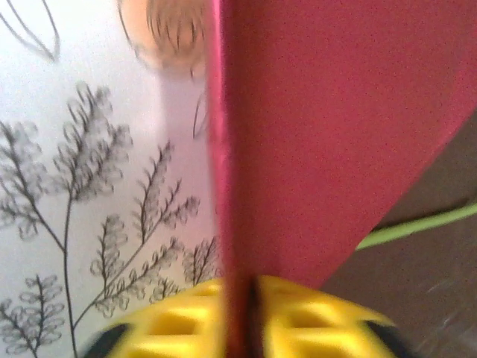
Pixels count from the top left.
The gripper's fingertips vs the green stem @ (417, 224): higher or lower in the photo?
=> In the photo, the gripper's fingertips appear lower than the green stem @ (417, 224).
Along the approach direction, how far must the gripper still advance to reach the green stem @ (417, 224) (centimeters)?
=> About 5.7 cm, forward only.
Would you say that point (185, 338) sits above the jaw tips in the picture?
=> No.
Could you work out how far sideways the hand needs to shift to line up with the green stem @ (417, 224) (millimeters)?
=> 93 mm to the right.
